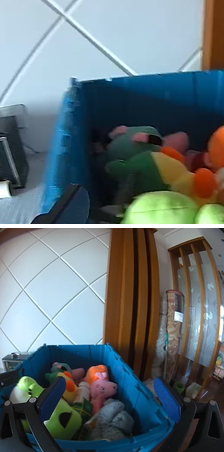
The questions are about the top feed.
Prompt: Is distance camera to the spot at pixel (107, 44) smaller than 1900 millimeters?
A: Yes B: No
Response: A: Yes

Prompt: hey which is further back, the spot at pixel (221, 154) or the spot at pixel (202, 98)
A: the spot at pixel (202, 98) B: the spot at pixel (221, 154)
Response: A: the spot at pixel (202, 98)

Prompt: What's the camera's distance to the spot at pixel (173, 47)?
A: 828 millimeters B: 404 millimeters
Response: A: 828 millimeters

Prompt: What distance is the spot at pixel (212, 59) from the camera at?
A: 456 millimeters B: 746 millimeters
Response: B: 746 millimeters

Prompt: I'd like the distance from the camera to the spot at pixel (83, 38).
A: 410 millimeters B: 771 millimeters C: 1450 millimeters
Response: B: 771 millimeters

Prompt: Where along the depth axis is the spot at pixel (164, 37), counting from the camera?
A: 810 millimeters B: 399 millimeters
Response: A: 810 millimeters

